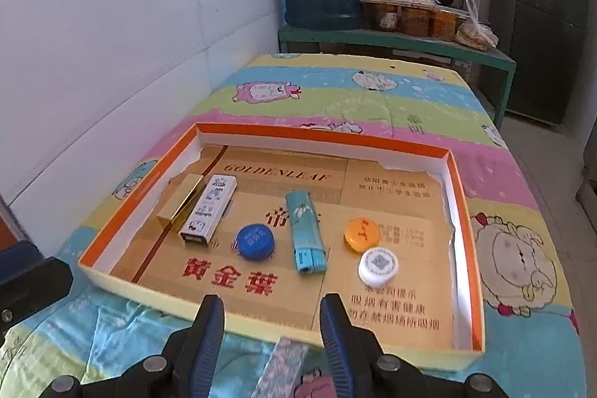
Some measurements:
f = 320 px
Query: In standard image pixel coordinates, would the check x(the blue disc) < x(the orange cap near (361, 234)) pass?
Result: yes
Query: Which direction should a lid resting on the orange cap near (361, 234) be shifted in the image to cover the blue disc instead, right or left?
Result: left
